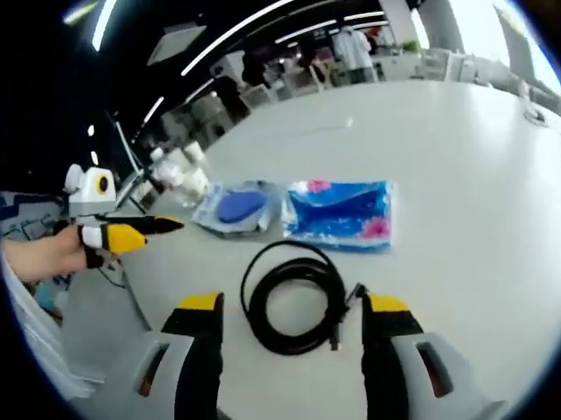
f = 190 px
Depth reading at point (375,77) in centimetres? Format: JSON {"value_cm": 202.9}
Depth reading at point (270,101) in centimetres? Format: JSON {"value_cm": 253.8}
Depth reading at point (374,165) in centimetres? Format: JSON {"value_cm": 27.7}
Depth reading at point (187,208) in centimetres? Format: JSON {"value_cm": 47.5}
